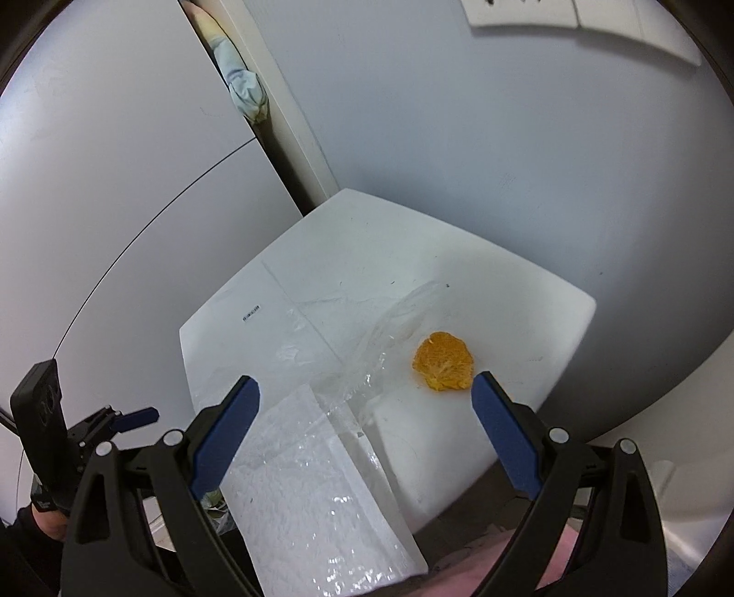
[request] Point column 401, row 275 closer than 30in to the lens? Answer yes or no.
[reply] yes
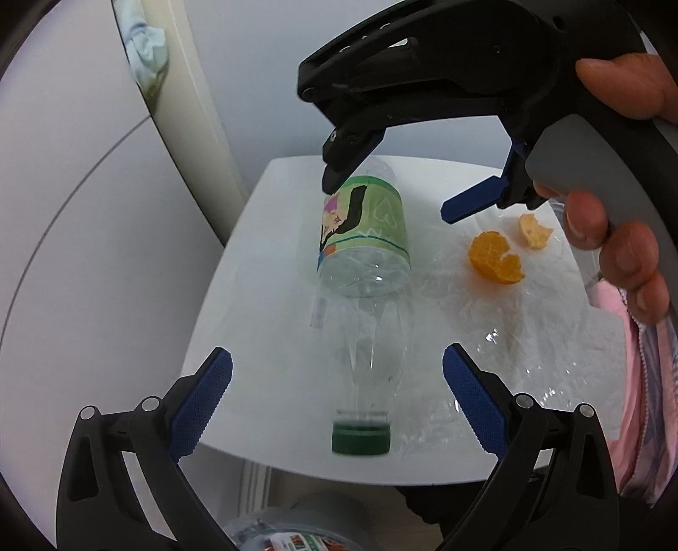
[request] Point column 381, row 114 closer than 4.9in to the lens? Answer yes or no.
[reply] yes
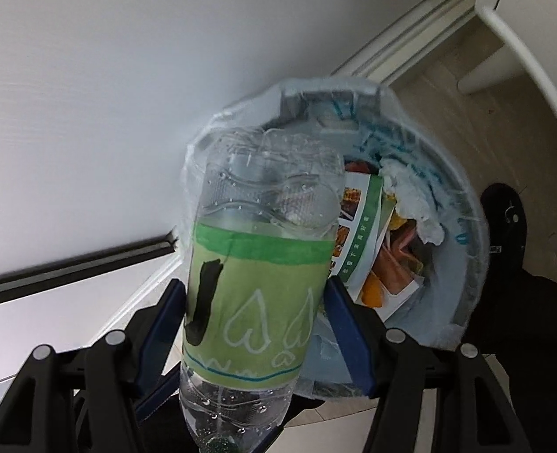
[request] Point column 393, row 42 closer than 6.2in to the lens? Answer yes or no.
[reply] no
